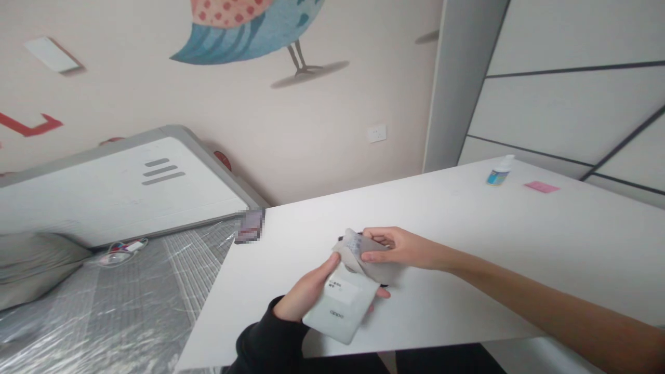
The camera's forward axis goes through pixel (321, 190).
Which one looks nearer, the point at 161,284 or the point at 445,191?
the point at 445,191

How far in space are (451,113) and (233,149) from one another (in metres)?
0.954

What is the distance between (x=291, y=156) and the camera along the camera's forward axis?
2.695ft

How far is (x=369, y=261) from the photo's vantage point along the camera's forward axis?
0.763 feet

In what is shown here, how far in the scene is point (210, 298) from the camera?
36.9 centimetres

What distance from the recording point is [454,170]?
1.504 ft

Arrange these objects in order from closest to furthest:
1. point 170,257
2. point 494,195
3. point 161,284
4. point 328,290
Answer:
point 328,290 < point 494,195 < point 161,284 < point 170,257

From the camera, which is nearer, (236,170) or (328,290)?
(328,290)

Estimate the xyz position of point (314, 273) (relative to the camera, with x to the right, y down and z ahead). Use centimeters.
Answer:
(-1.0, 14.9, 22.2)

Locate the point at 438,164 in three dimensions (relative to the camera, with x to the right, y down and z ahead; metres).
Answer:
(0.619, -0.175, 0.876)

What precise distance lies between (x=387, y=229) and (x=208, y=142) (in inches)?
33.90

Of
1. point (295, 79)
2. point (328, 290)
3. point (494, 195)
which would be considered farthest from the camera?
point (295, 79)

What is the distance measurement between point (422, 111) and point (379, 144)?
0.249 m

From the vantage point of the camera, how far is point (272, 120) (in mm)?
694

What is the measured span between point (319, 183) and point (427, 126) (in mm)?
658

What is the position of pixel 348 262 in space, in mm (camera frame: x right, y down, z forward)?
(38, 138, 234)

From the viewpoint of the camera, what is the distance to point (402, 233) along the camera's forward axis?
9.86 inches

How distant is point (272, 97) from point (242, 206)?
0.675 metres

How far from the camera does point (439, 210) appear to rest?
1.363ft

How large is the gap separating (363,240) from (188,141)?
0.746 meters

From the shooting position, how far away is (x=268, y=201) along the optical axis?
0.981m

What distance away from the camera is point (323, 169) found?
2.978 ft
